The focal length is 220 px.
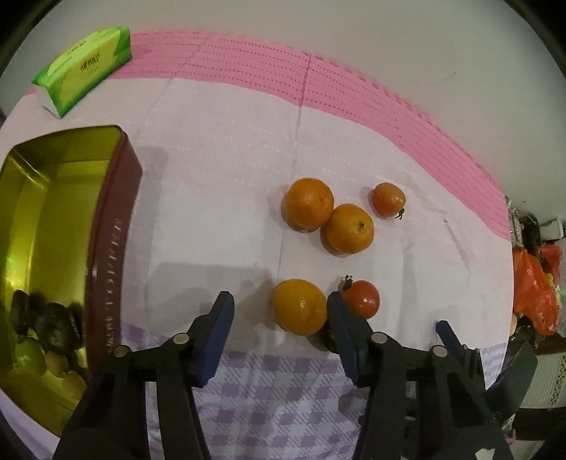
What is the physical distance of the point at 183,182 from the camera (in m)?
0.16

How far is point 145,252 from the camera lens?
13.6cm

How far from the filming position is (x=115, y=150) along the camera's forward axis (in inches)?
3.86

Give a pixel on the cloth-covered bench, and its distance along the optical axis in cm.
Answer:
(219,198), 16.1 cm

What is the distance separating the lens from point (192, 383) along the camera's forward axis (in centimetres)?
6.3

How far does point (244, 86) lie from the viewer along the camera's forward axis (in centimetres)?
19.5

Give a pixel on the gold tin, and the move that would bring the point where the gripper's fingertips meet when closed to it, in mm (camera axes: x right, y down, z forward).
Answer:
(106, 219), offset (-105, -47, -31)

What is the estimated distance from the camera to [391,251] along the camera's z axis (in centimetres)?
19.6

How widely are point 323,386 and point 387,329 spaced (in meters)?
0.08

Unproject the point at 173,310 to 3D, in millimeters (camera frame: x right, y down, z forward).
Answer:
(-75, 48, 133)

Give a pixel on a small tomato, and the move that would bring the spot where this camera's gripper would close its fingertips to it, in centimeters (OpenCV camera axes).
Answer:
(388, 199), offset (9.9, -7.3, 5.1)

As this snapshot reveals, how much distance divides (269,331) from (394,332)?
12.3 centimetres

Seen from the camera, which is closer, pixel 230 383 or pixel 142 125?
pixel 230 383

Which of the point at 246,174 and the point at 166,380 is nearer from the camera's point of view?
the point at 166,380

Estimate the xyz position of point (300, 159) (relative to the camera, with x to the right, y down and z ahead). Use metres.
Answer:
(0.017, -0.074, 0.190)

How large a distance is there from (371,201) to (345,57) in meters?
0.25

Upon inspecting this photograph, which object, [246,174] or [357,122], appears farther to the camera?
[357,122]

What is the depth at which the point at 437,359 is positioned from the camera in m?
0.06

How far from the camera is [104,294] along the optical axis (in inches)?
3.84
